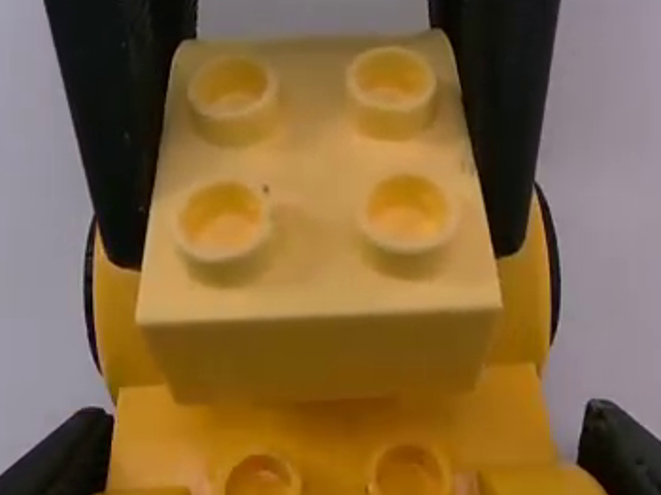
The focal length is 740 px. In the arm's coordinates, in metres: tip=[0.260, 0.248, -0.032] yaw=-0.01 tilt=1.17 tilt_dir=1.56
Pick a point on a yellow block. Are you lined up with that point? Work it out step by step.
Yellow block: at (320, 252)
Going straight down, the gripper lands at: (345, 448)
Offset right in the picture ≈ -0.003 m
Offset up in the picture ≈ 0.004 m
Picture right, in the arm's axes = (cos(yaw), sin(yaw)) = (cos(-0.01), sin(-0.01)) = (1.000, -0.010)
Picture up, in the arm's axes = (-sin(yaw), cos(yaw)) = (0.010, 1.000)
Move = offset right × picture right + offset up × picture up = -0.003 × (1.000, -0.010) + 0.004 × (0.010, 1.000) = (-0.003, 0.004) m
Target = tip + move = (0.260, 0.248) + (-0.003, 0.004) = (0.257, 0.252) m
Length of the move = √((-0.003)² + 0.004²) = 0.005 m
Lined up (within 0.02 m)? 0.005 < 0.02, so yes
